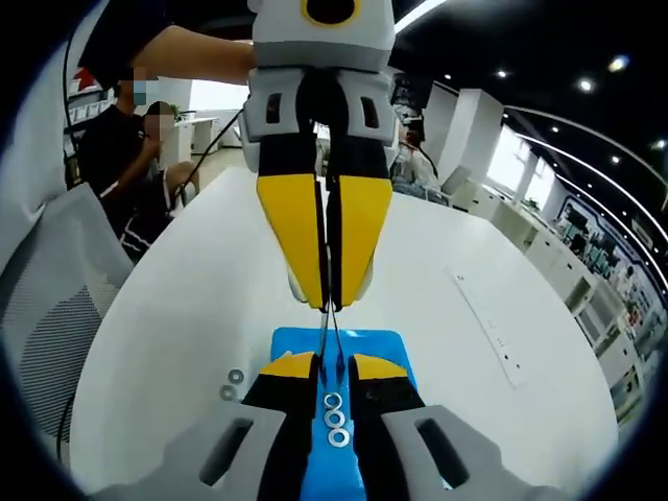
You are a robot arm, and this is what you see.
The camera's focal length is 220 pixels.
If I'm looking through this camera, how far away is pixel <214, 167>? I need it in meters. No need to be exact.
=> 2.76 meters.
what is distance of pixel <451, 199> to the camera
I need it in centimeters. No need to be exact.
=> 204 centimeters.
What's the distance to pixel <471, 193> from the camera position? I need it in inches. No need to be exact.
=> 125 inches.
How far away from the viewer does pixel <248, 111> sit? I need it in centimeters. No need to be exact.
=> 8 centimeters.
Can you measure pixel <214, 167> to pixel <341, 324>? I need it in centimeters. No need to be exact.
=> 340 centimeters.
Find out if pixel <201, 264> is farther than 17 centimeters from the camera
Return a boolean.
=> True
